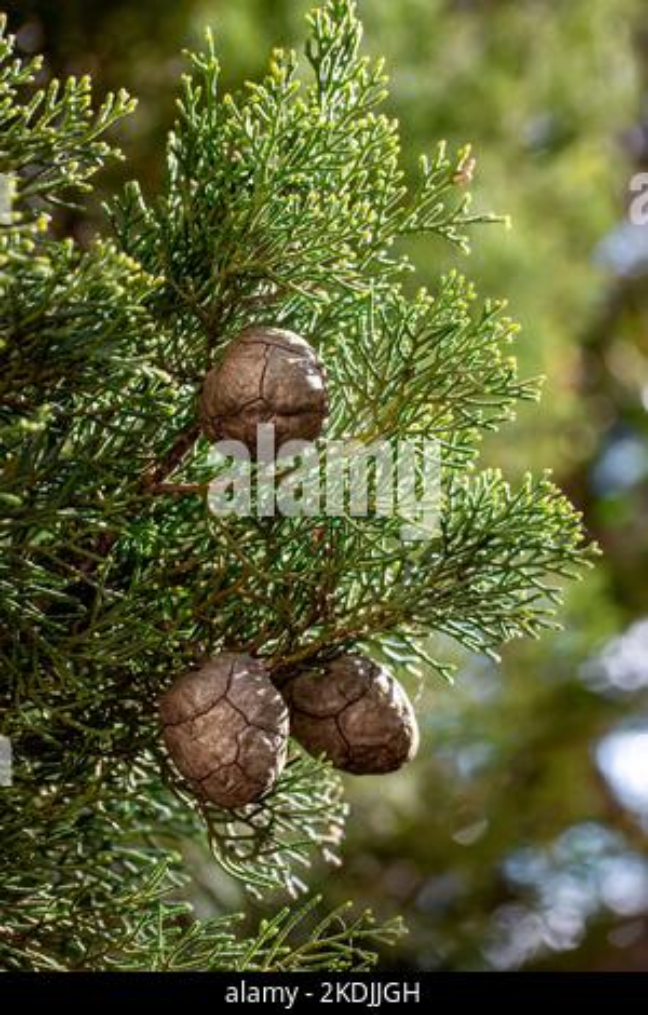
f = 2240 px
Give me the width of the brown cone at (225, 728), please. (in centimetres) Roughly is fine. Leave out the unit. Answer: 3
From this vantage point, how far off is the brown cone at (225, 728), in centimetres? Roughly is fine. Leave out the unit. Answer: 48
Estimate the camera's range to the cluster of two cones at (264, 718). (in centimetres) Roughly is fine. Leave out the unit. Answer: 48
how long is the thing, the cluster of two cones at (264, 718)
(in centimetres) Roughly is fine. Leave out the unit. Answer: 5
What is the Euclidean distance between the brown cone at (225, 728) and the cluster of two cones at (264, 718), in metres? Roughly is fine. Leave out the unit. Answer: 0.01
